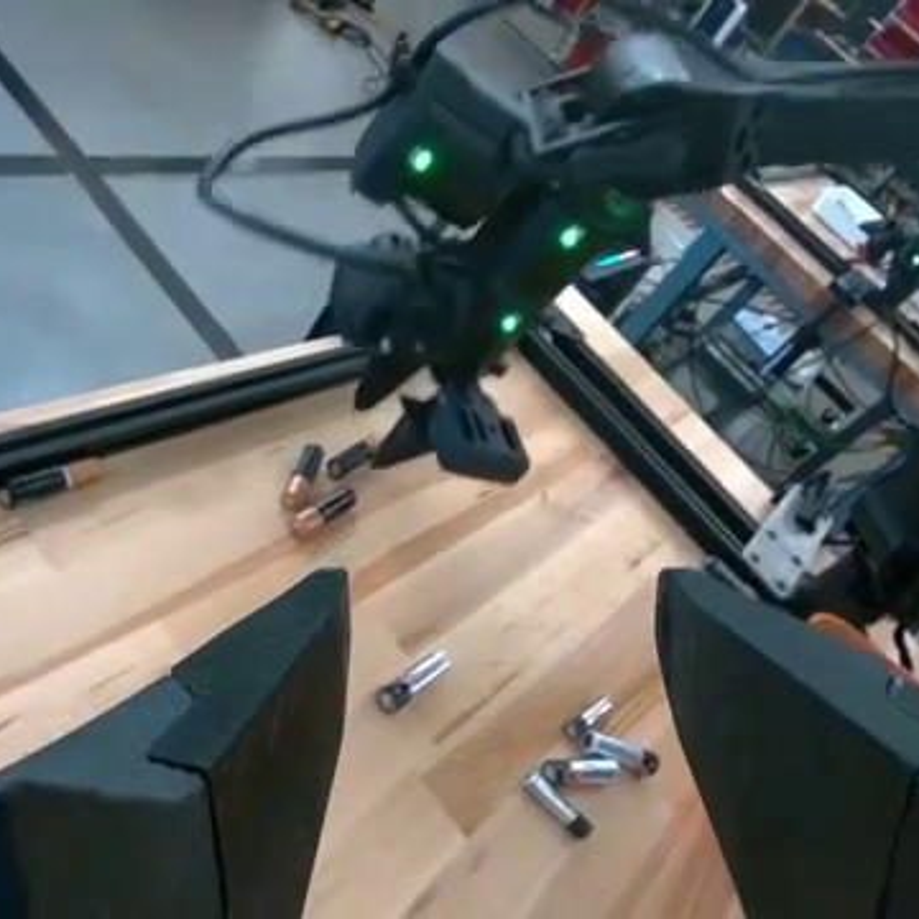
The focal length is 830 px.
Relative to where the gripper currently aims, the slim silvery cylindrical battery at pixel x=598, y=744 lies 8 cm right and 27 cm down.
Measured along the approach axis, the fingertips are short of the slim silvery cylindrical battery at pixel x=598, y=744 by 31 cm.
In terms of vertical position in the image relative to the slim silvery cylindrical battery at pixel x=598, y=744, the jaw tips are further up.
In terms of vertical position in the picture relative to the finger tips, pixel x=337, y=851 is further down.
